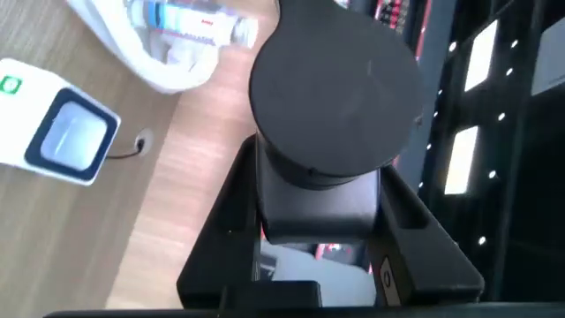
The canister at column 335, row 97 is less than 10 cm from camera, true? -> Yes.
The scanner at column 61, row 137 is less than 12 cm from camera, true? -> No.
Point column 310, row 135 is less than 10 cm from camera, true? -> Yes.
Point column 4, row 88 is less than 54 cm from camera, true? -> Yes.
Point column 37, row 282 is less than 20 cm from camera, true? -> No.
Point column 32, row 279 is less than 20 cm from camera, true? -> No.
